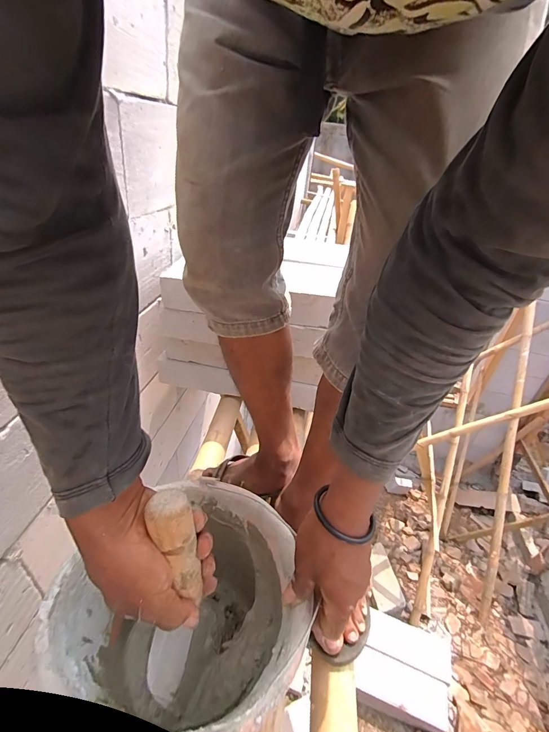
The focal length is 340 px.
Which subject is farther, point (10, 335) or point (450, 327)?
point (450, 327)

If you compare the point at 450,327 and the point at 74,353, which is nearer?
the point at 74,353

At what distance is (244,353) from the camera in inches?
19.86

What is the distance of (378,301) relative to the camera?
27.7cm

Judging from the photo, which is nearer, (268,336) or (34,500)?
(268,336)

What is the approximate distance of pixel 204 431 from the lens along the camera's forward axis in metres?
1.546

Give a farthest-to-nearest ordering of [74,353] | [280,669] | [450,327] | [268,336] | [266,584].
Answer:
[268,336], [266,584], [280,669], [450,327], [74,353]

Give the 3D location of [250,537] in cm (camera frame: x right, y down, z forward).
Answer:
(-3.0, 21.8, 43.8)

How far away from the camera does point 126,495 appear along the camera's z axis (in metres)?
0.255

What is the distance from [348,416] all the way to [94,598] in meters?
0.352

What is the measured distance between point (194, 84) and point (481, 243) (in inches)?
13.01

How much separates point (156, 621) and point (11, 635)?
58.9 cm

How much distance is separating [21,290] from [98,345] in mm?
50

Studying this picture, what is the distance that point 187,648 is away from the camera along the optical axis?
350mm

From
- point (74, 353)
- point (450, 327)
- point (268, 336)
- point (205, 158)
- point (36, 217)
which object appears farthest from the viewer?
point (268, 336)

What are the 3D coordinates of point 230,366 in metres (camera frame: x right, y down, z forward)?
(-0.066, 0.000, 0.523)

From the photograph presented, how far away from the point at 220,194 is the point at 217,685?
510 mm

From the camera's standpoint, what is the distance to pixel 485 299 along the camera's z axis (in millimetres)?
231

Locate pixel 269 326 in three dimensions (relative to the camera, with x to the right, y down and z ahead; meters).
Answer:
(-0.007, -0.056, 0.482)

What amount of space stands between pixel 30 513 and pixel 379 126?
2.453 ft

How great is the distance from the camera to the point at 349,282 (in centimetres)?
40.6

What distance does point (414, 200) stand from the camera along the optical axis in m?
0.307

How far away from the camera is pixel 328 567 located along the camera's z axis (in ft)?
0.946
